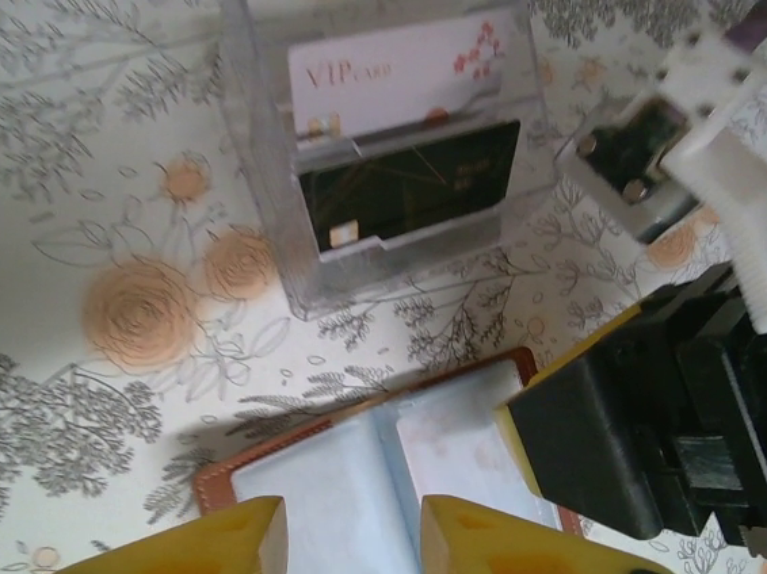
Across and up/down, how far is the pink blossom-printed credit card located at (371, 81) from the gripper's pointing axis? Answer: right 0.7 centimeters and up 6.8 centimeters
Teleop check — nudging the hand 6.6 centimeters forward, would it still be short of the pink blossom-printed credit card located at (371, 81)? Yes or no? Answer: yes
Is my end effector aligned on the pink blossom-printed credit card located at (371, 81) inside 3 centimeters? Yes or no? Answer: no
